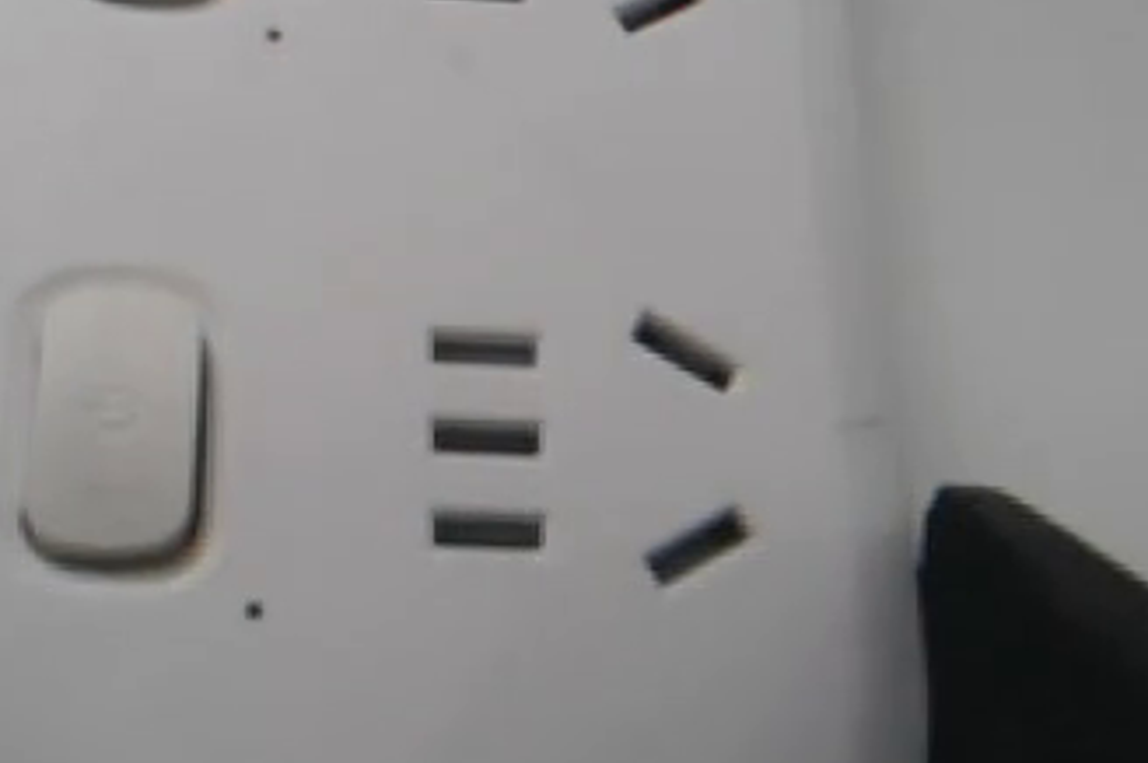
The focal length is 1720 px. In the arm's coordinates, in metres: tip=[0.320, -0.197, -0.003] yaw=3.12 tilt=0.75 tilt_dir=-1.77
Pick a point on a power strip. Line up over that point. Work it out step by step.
Power strip: at (442, 610)
Where the gripper would land: (396, 692)
Offset right in the image ≈ 0.000 m
Offset up in the image ≈ 0.003 m
Image right, in the arm's axes = (cos(yaw), sin(yaw)) = (cos(3.12), sin(3.12)) = (-1.000, 0.022)
Image up, in the arm's axes = (-sin(yaw), cos(yaw)) = (-0.022, -1.000)
Move = offset right × image right + offset up × image up = 0.000 × (-1.000, 0.022) + 0.003 × (-0.022, -1.000) = (0.000, -0.003) m
Goal = tip + move = (0.320, -0.197) + (0.000, -0.003) = (0.320, -0.200) m
Distance to move = √(0.000² + (-0.003)²) = 0.003 m
Already lined up (within 0.02 m)? 0.003 < 0.02, so yes
